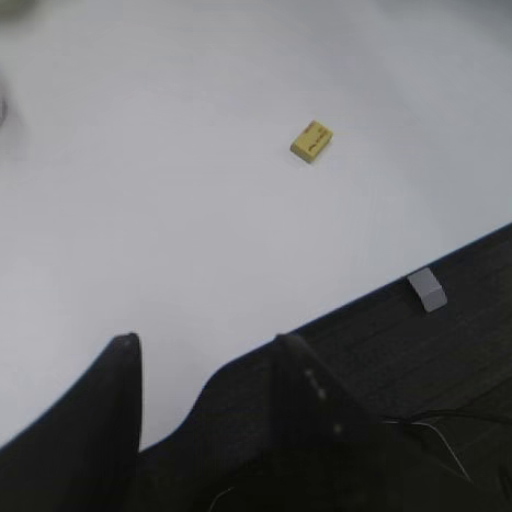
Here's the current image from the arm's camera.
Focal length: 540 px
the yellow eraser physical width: 2.2 cm.
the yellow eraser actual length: 3.2 cm.
